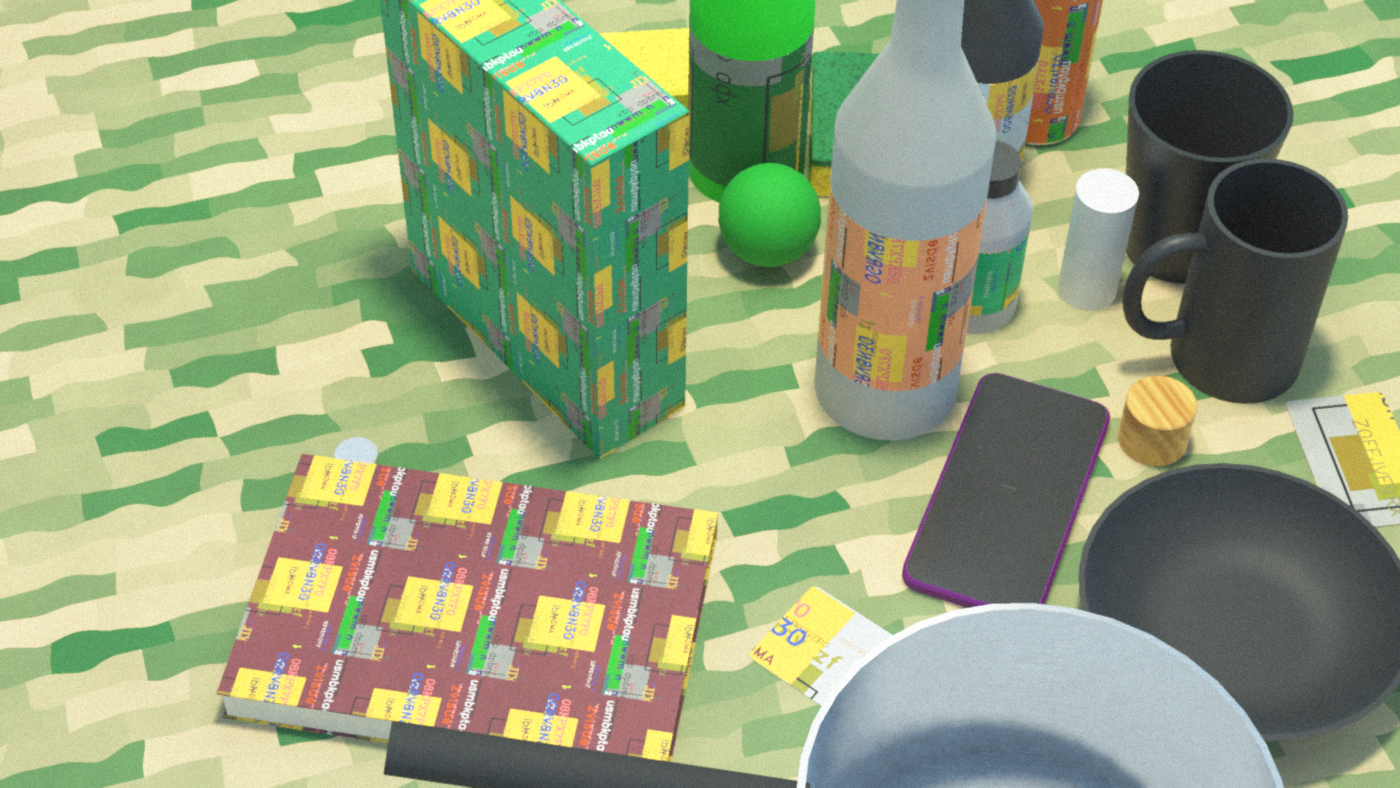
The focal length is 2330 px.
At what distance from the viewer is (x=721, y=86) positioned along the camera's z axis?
1.258 metres

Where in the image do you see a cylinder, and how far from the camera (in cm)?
[1157,420], 118.6 cm

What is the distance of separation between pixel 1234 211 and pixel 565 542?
0.390 m

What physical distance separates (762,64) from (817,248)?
0.118 metres

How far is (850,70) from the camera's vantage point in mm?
1354

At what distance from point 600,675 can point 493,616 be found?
0.062m

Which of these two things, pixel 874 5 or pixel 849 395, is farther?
pixel 874 5

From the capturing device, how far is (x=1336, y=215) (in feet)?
3.871

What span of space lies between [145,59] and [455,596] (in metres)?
0.458

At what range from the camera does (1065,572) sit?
1.163 meters

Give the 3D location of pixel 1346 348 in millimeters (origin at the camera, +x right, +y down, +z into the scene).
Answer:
(350, -25, 1261)

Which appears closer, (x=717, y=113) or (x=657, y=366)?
(x=657, y=366)

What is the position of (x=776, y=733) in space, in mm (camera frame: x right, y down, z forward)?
(36, 160, 1100)

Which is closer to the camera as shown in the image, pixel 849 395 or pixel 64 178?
pixel 849 395

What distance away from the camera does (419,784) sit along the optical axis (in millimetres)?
1080

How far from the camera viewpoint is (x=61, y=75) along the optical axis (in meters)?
1.386

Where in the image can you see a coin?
(357, 450)

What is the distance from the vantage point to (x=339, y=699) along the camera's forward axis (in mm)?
1084

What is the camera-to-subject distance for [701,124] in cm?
129.1
